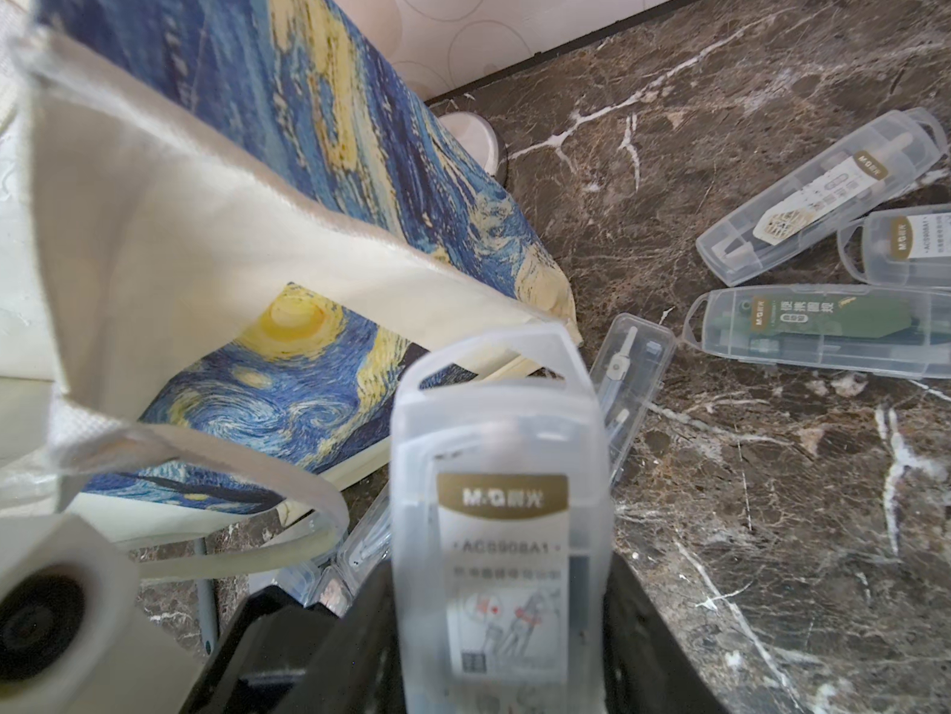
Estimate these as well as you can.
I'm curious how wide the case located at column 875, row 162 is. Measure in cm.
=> I'd say 4.4 centimetres.
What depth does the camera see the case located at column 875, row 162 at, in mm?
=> 240 millimetres or so.
